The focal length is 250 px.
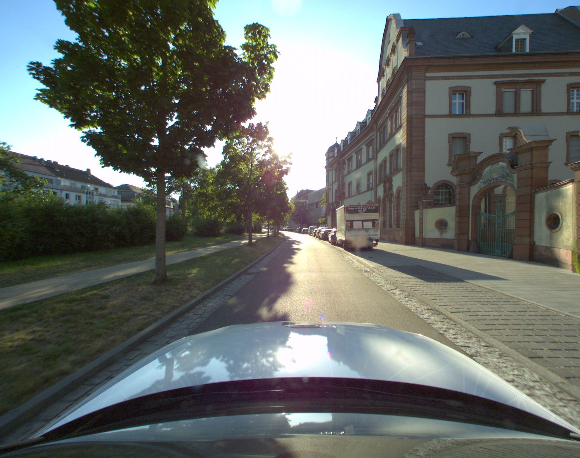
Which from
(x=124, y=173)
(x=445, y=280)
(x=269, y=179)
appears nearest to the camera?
(x=124, y=173)

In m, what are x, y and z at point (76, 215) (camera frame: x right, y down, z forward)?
(-9.54, -0.60, 11.40)

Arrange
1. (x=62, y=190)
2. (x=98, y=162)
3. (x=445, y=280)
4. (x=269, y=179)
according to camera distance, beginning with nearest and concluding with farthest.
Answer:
(x=98, y=162) → (x=445, y=280) → (x=269, y=179) → (x=62, y=190)

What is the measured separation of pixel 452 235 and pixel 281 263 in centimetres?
1232

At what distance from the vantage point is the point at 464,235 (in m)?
14.9

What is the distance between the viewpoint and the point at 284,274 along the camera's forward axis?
8.65 m

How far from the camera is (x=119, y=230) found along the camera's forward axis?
12478 millimetres

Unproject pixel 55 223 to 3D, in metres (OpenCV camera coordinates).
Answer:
(-9.38, -0.21, 10.24)

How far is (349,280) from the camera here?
7.27 metres

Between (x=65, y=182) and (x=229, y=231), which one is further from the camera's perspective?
(x=65, y=182)

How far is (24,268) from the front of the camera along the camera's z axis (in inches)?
312

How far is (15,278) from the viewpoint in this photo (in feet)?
22.6

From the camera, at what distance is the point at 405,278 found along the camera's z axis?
294 inches

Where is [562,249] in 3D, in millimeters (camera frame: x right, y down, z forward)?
(9597, 733, 8365)

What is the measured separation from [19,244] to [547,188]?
1887 cm

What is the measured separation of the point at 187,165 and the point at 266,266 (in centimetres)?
588

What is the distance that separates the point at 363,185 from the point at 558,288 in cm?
3199

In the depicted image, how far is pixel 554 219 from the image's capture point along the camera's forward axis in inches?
364

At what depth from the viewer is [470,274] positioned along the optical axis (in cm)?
752

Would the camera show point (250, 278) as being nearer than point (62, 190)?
Yes

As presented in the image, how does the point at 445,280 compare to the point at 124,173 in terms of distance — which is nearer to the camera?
the point at 124,173

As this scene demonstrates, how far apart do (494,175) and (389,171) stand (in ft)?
43.5

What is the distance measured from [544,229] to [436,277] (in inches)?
246
